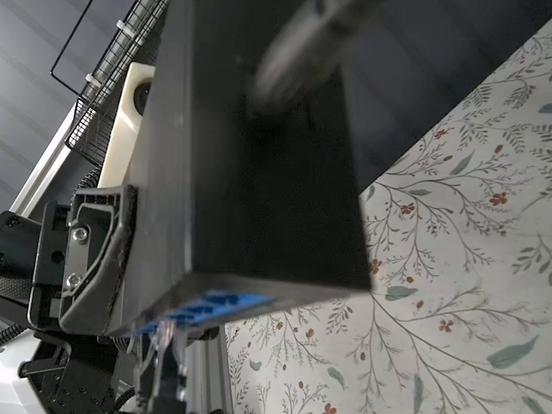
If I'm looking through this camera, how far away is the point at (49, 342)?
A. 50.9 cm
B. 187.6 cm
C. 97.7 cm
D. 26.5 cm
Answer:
D
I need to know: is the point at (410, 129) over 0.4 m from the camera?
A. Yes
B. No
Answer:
A
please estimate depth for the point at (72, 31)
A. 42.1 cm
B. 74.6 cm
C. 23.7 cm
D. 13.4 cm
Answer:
A
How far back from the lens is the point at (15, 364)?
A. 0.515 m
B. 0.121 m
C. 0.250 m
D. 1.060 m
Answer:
C
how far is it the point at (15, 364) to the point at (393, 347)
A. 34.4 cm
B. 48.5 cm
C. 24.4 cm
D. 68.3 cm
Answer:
A
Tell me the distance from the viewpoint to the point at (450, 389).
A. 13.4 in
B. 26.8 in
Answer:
A
